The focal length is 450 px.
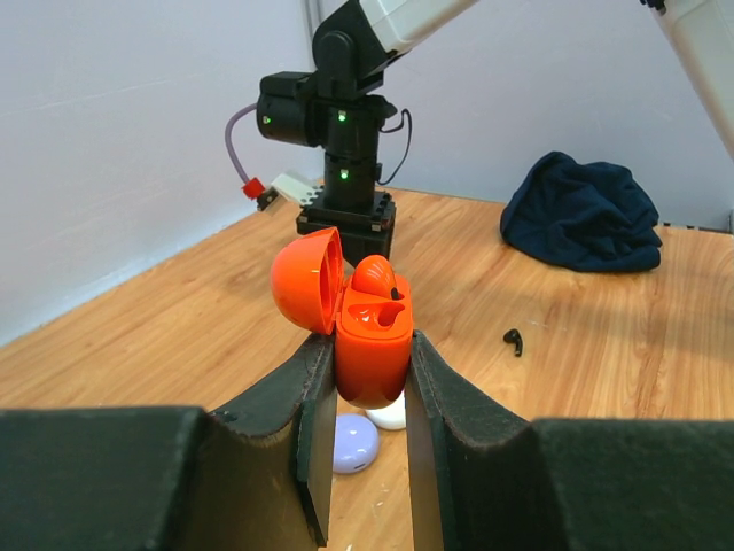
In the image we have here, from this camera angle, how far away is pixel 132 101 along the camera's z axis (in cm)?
62.1

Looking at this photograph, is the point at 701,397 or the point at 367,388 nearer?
the point at 367,388

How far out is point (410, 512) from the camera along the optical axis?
0.31m

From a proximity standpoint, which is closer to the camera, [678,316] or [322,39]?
[322,39]

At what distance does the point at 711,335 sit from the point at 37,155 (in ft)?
2.54

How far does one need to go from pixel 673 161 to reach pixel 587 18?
0.801 feet

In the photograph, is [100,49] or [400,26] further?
[100,49]

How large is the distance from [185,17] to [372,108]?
1.394ft

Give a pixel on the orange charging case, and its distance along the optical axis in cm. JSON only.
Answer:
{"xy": [373, 350], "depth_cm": 11.0}

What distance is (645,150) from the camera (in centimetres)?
67.6

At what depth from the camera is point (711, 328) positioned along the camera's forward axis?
17.19 inches

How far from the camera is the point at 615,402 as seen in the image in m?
0.37

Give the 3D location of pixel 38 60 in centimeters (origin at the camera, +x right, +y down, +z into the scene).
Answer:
(-39.5, -25.8, 52.1)

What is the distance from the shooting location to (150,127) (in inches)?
25.62

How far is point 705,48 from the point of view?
12.27 inches

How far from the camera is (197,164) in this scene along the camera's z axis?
72.8 centimetres

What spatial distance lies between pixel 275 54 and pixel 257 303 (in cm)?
51.1

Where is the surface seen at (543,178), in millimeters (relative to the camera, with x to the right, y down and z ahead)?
(229, -137, 605)
